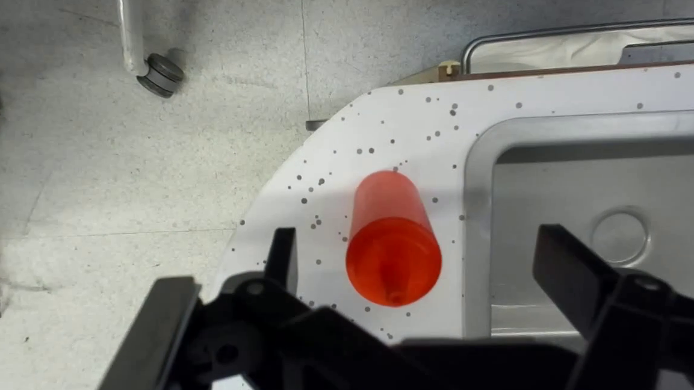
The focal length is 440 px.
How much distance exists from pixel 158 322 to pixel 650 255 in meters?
0.332

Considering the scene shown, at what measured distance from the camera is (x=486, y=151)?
232 millimetres

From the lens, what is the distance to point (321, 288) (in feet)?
0.827

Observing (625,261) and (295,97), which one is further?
(295,97)

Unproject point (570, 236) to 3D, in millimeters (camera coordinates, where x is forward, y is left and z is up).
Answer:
(148, -74, -14)

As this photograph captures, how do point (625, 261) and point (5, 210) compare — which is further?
point (5, 210)

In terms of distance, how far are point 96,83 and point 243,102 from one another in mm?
268

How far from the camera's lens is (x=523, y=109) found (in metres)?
0.230

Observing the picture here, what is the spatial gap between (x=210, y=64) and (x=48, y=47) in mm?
292

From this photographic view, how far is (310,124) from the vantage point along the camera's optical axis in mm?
747

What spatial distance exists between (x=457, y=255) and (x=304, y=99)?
1.937 ft

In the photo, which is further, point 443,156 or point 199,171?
point 199,171

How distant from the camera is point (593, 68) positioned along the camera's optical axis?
232mm

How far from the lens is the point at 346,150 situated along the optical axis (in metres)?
0.236

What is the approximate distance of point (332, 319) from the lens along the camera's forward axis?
0.307ft

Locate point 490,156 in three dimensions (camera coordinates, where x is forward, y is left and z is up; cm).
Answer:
(23.3, -7.5, 2.0)

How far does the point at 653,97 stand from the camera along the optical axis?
228 mm

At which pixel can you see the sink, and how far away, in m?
(559, 186), 0.302 m
